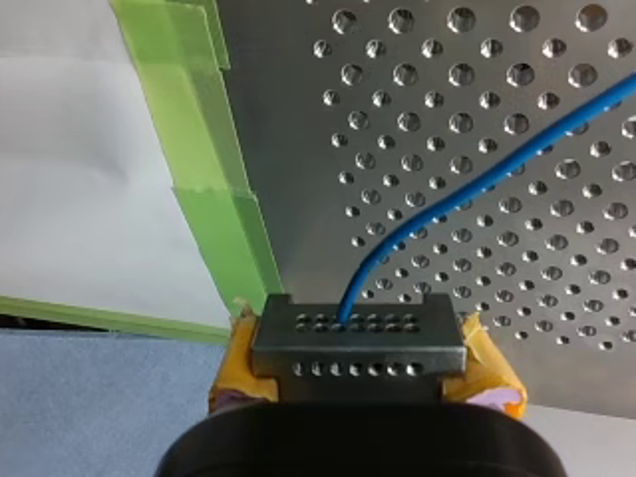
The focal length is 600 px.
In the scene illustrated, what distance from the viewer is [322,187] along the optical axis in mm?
275

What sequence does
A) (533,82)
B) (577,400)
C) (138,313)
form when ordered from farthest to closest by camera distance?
(138,313) → (577,400) → (533,82)

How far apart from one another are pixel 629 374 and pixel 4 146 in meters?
0.350

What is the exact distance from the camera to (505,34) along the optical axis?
0.656ft

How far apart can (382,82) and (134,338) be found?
0.301 metres

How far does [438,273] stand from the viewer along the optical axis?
0.295 meters

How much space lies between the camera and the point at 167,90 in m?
0.260

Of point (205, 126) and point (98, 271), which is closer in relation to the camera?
point (205, 126)

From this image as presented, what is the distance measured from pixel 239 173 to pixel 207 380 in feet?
0.752

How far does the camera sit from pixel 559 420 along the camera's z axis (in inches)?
14.33

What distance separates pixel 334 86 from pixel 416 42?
0.123 ft

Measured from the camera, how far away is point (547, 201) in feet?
0.801

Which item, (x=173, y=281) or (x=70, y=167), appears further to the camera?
(x=173, y=281)

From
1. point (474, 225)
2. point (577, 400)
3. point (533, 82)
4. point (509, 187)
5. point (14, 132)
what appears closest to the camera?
point (533, 82)

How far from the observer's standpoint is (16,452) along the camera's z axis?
0.538m

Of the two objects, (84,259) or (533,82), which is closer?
(533,82)

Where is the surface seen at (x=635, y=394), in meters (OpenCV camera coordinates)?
(0.174, 0.086, 0.320)

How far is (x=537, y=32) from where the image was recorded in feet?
0.644

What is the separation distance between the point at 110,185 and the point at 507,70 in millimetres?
211

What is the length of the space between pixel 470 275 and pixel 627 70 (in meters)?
0.121

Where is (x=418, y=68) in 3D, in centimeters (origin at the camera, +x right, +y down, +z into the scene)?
(3.7, -6.2, 21.8)

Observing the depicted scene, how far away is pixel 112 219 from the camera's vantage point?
0.343 m

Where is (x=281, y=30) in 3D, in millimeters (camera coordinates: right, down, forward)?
(-13, -76, 224)
